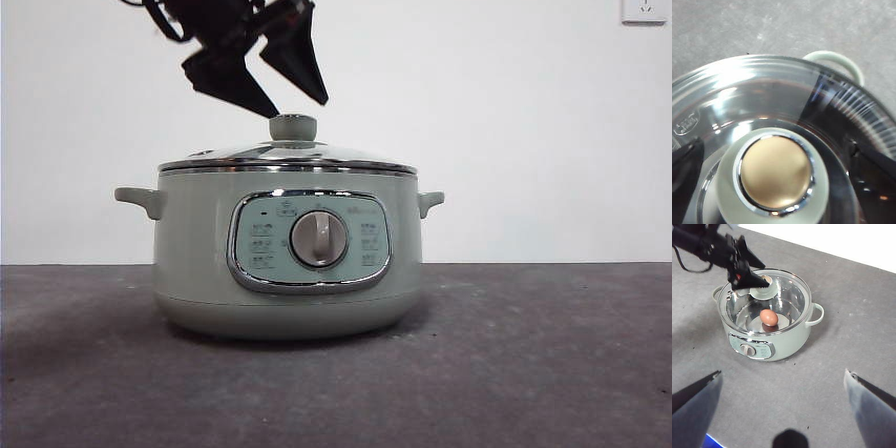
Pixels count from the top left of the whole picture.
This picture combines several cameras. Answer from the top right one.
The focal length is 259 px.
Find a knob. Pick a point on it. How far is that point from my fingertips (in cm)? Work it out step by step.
Where the fingertips would meet: at (773, 145), depth ≈ 13.3 cm
Knob: at (775, 171), depth ≈ 13.9 cm
Forward = object depth − fingertip depth = 13.9 − 13.3 = 0.6 cm
Right of the fingertips ≈ 0.1 cm
Down from the fingertips ≈ 1.5 cm
Distance = √(forward² + right² + down²) = √(0.6² + 0.1² + 1.5²) = 1.6 cm
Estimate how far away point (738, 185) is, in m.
0.137
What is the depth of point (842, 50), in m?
0.437
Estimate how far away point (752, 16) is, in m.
0.460
